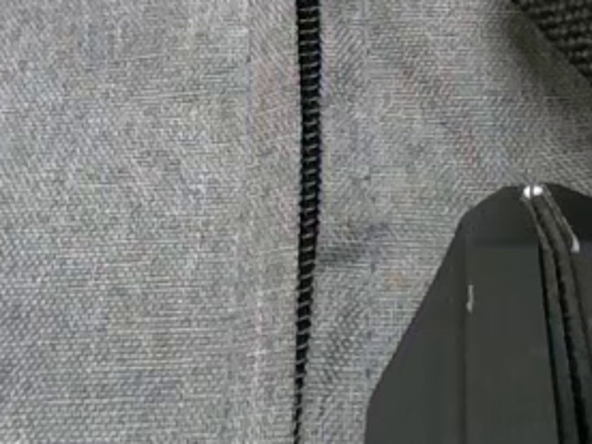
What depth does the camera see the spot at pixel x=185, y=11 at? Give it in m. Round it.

About 0.12 m.

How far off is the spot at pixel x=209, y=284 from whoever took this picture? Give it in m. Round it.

About 0.10 m.

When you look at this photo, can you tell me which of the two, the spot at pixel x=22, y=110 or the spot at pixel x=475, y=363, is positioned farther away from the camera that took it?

The spot at pixel x=22, y=110.

